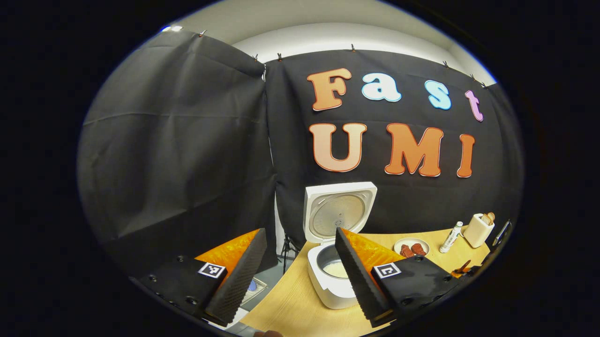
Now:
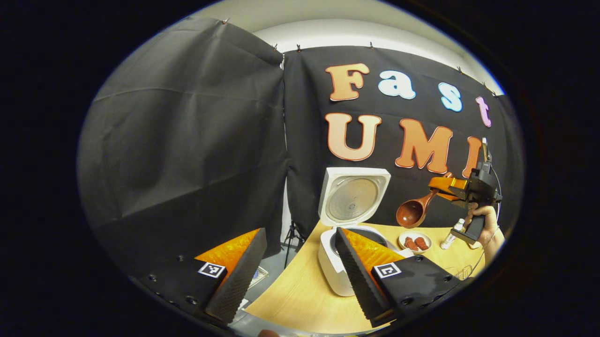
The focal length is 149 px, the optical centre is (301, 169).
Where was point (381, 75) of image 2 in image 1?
[364, 78]
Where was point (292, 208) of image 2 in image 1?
[284, 222]
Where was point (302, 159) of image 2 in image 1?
[289, 173]
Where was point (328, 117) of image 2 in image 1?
[312, 128]
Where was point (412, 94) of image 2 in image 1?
[398, 96]
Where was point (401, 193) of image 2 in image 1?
[394, 200]
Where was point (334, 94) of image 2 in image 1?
[317, 104]
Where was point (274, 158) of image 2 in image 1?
[260, 174]
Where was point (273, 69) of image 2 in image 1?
[254, 81]
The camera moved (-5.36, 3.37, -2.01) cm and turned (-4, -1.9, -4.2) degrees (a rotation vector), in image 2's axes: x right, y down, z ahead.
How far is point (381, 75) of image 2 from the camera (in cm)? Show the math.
Match in image 1: (364, 78)
Lens distortion: too large to triangulate
Estimated depth ~ 67.2 cm
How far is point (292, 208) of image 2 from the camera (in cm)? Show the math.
Match in image 1: (284, 222)
Lens distortion: too large to triangulate
Estimated depth ~ 113.7 cm
